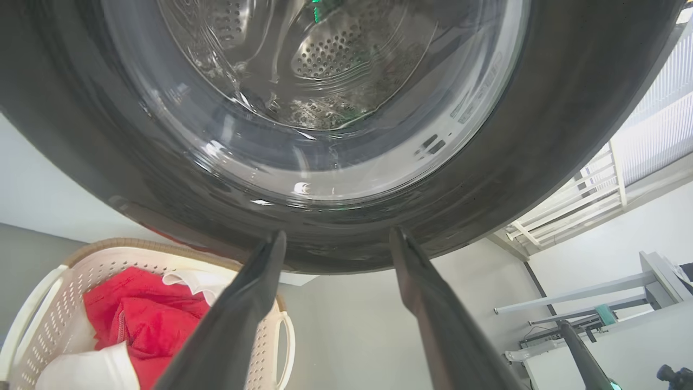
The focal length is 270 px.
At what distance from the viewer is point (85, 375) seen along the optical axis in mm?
315

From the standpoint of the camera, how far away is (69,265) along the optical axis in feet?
0.952

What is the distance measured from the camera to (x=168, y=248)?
0.372 metres

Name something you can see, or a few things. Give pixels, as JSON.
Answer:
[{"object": "steel drum", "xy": [324, 59]}, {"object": "table", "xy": [596, 287]}, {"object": "basket", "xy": [54, 304]}, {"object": "washing machine door", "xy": [568, 136]}]

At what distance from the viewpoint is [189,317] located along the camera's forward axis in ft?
1.243

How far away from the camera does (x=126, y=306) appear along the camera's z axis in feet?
1.235

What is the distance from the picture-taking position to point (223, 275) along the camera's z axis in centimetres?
42.5

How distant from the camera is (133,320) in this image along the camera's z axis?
371 mm
